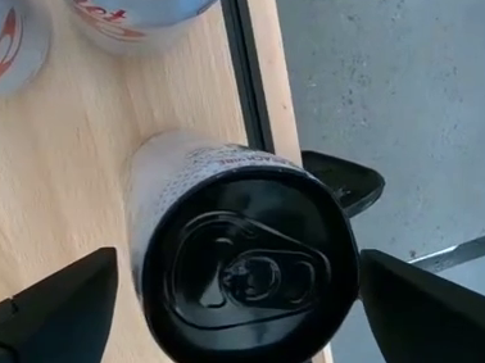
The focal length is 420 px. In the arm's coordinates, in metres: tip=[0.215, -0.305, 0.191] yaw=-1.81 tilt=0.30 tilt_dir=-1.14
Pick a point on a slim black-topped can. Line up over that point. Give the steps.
Slim black-topped can: pixel (244, 271)
Where the gripper would land: (239, 266)
Error right in the picture ~ -0.004 m
Error up in the picture ~ 0.004 m
Picture right, in the arm's axes = (cos(yaw), sin(yaw)) = (cos(-1.81), sin(-1.81)) = (-0.237, -0.972)
Picture up, in the arm's axes = (-sin(yaw), cos(yaw)) = (0.972, -0.237)
Move = error right * picture right + error up * picture up = -0.004 * (-0.237, -0.972) + 0.004 * (0.972, -0.237) = (0.005, 0.003) m
New position = tip + move = (0.215, -0.305) + (0.005, 0.003) = (0.220, -0.302) m
Length of the move = sqrt(0.005**2 + 0.003**2) = 0.006 m
Lined up already (within 0.02 m)? 0.006 < 0.02, so yes
